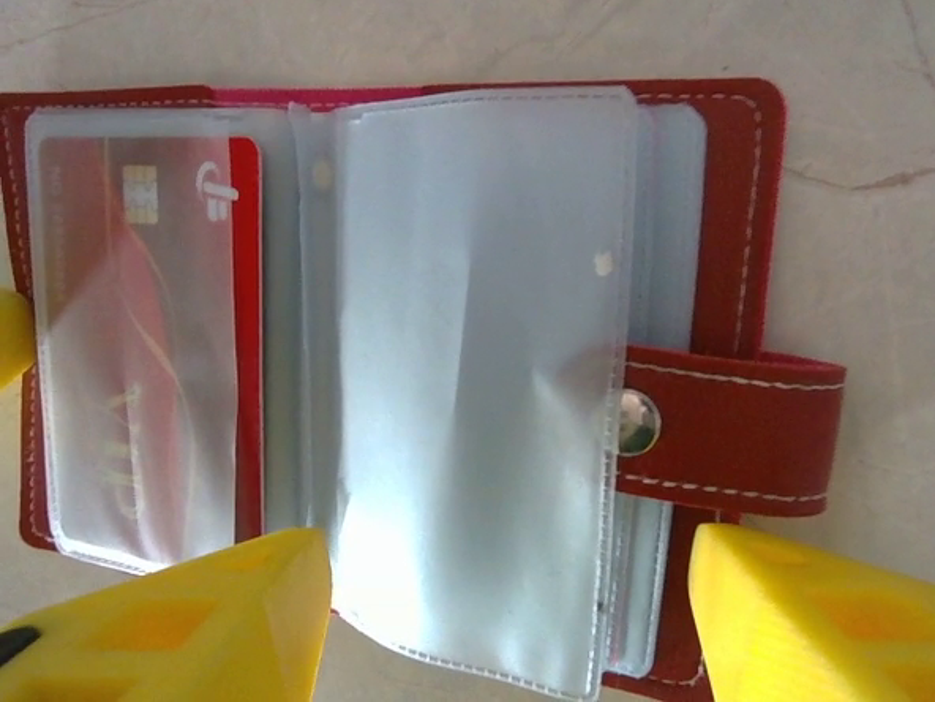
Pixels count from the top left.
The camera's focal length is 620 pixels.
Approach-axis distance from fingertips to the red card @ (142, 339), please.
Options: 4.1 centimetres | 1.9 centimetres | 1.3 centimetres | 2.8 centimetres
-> 4.1 centimetres
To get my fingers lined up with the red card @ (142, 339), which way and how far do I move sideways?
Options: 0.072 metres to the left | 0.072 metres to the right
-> 0.072 metres to the left
